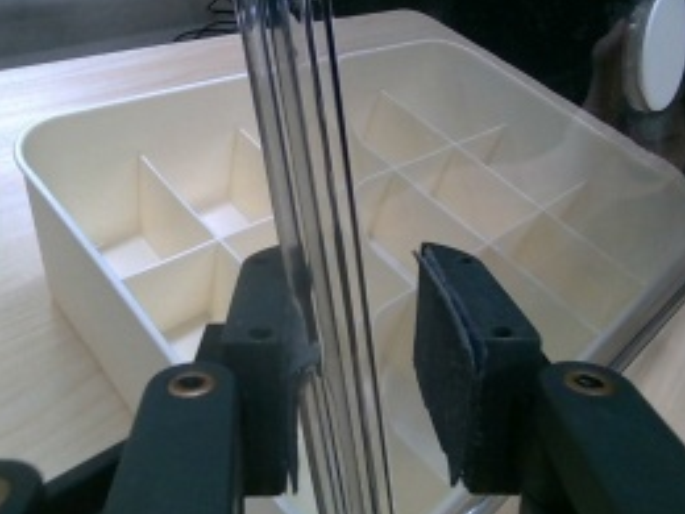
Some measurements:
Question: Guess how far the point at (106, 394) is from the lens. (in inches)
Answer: 8.9 inches.

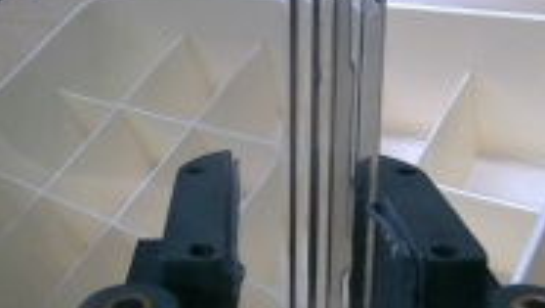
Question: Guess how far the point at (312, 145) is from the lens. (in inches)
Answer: 3.2 inches.

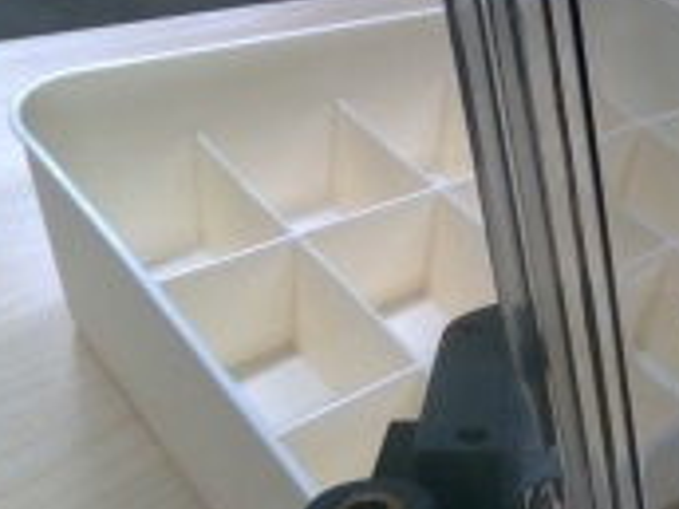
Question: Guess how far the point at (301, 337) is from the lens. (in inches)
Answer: 11.5 inches.

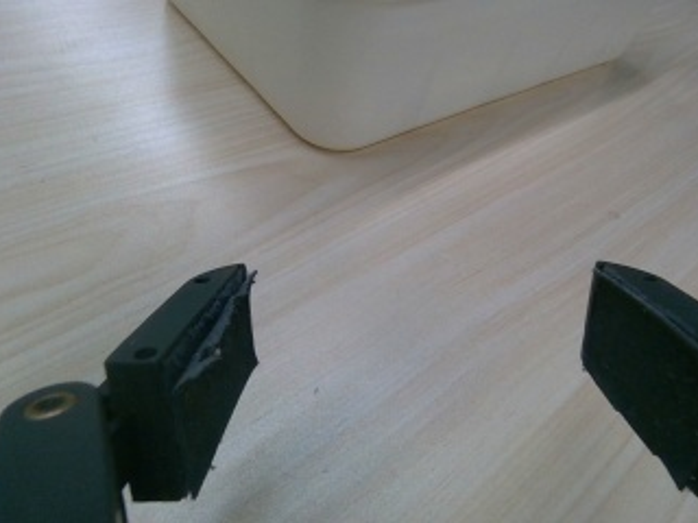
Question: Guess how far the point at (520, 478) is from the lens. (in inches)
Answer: 5.8 inches.

